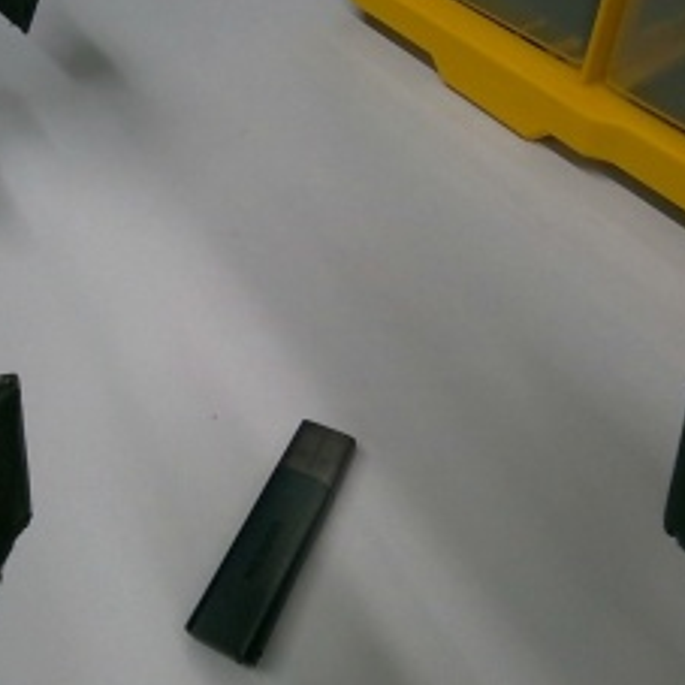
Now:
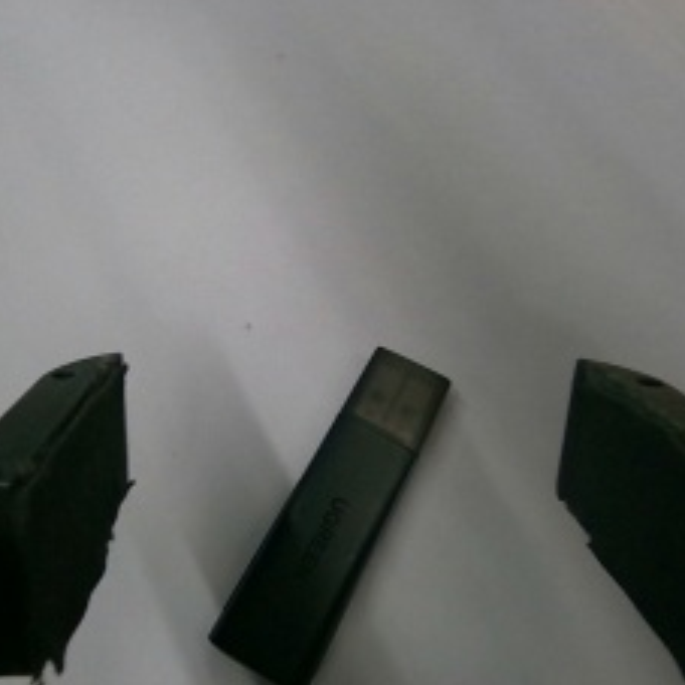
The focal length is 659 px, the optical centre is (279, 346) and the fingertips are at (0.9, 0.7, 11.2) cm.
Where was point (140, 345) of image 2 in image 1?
[134, 436]
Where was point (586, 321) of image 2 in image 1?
[457, 397]
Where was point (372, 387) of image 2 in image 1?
[299, 447]
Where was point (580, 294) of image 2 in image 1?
[452, 379]
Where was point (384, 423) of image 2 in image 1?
[308, 470]
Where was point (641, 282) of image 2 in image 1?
[494, 368]
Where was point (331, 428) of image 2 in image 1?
[271, 477]
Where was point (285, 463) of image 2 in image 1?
[240, 507]
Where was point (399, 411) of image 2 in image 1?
[319, 462]
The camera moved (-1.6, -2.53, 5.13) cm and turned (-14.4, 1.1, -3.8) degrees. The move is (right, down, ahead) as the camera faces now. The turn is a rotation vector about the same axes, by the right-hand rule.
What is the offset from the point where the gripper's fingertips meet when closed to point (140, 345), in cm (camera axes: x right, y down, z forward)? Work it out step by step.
Match in image 1: (134, 436)
Lens distortion: small
Corrected for the turn = (134, 436) rotated by (14.4, -1.1, 3.8) degrees = (121, 259)
Parallax in y = 259 - 345 = -86 px
Pixels from centre = 259 - 346 = -87 px
Depth = (focal length · move down - pixels from centre · move ahead) / parallax = (659 · (-2.53) - (-87) · 5.13) / (-86) = (-1667.27 - (-446.31)) / (-86) = -1220.96 / (-86) = 14.2 cm
Right of the camera = (x - centre x) · depth / focal length = (140 - 279) · 14.2 / 659 = -3.0 cm
Down from the camera = (y - centre y) · depth / focal length = (345 - 346) · 14.2 / 659 = 0.0 cm
From the fingertips = (right, down, depth) - fingertips = (-3.0, 0.0, 14.2) - (0.9, 0.7, 11.2) = (-3.9, -0.7, 3.0) cm
Between the fingers? no
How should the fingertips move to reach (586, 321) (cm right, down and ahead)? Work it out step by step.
Match in image 1: (457, 397)
Lens distortion: small
Corrected for the turn = (457, 397) rotated by (14.4, -1.1, 3.8) degrees = (447, 242)
Parallax in x = 447 - 586 = -139 px
Pixels from centre = 447 - 279 = 168 px
Depth = (focal length · move right - pixels from centre · move ahead) / parallax = (659 · (-1.6) - 168 · 5.13) / (-139) = (-1054.4 - 861.84) / (-139) = -1916.24 / (-139) = 13.8 cm
Right of the camera = (x - centre x) · depth / focal length = (586 - 279) · 13.8 / 659 = 6.4 cm
Down from the camera = (y - centre y) · depth / focal length = (321 - 346) · 13.8 / 659 = -0.5 cm
From the fingertips = (right, down, depth) - fingertips = (6.4, -0.5, 13.8) - (0.9, 0.7, 11.2) = (5.5, -1.2, 2.6) cm
Between the fingers? no
